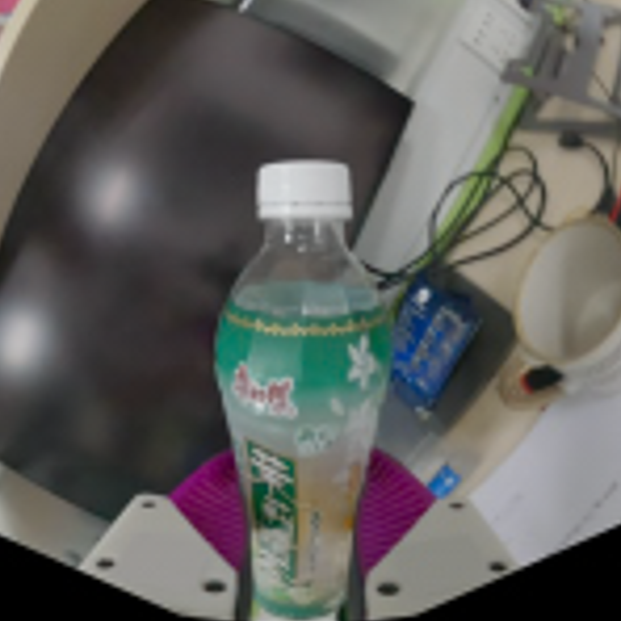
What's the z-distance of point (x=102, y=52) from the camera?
roughly 247 millimetres
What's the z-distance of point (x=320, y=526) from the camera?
roughly 107 millimetres
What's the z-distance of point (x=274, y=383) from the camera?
roughly 89 millimetres
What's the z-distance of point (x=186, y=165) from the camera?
roughly 290 millimetres
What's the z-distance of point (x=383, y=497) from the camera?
roughly 107 millimetres
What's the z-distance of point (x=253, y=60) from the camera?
roughly 288 millimetres
